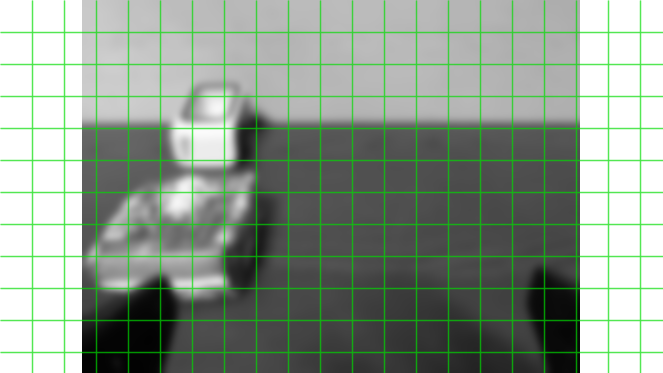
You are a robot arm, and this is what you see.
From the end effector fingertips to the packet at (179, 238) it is 224 millimeters.
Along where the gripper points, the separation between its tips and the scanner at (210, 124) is 372 millimeters.
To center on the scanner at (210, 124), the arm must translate left.
